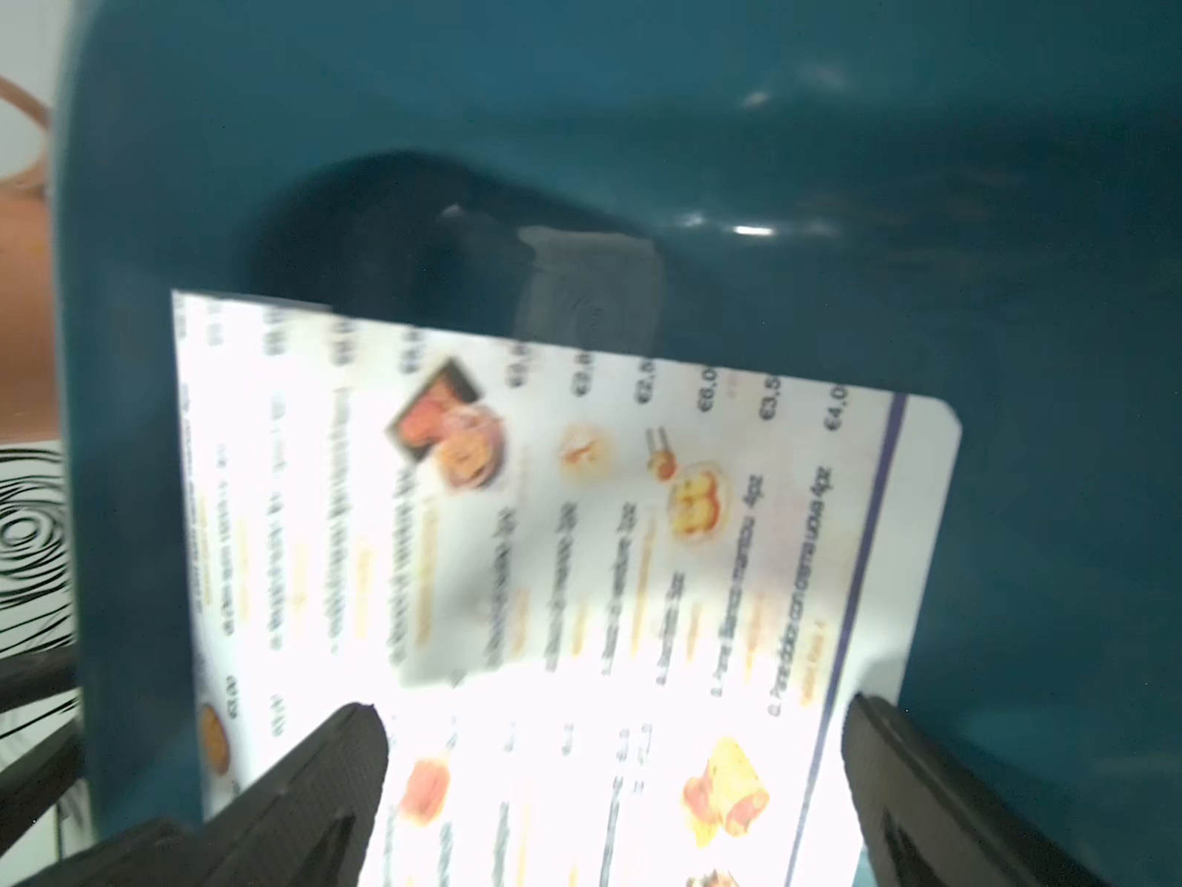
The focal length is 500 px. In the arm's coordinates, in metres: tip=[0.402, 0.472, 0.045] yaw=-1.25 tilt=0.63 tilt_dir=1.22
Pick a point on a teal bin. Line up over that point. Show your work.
Teal bin: pixel (1039, 189)
Where the gripper would land: (624, 715)
Offset right in the picture ≈ 0.061 m
Offset up in the picture ≈ 0.087 m
Picture right, in the arm's axes = (cos(yaw), sin(yaw)) = (cos(-1.25), sin(-1.25)) = (0.315, -0.949)
Picture up, in the arm's axes = (-sin(yaw), cos(yaw)) = (0.949, 0.315)
Move = offset right × picture right + offset up × picture up = 0.061 × (0.315, -0.949) + 0.087 × (0.949, 0.315) = (0.102, -0.030) m
Goal = tip + move = (0.402, 0.472) + (0.102, -0.030) = (0.504, 0.442) m
Distance to move = √(0.102² + (-0.030)²) = 0.106 m
Already lined up (within 0.02 m)? 0.106 ≥ 0.02, so no
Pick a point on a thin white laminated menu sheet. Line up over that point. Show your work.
Thin white laminated menu sheet: pixel (586, 556)
Where the gripper would land: (624, 715)
Offset right in the picture ≈ -0.007 m
Offset up in the picture ≈ 0.030 m
Picture right, in the arm's axes = (cos(yaw), sin(yaw)) = (cos(-1.25), sin(-1.25)) = (0.315, -0.949)
Picture up, in the arm's axes = (-sin(yaw), cos(yaw)) = (0.949, 0.315)
Move = offset right × picture right + offset up × picture up = -0.007 × (0.315, -0.949) + 0.030 × (0.949, 0.315) = (0.026, 0.016) m
Goal = tip + move = (0.402, 0.472) + (0.026, 0.016) = (0.428, 0.488) m
Distance to move = √(0.026² + 0.016²) = 0.031 m
Already lined up (within 0.02 m)? 0.031 ≥ 0.02, so no
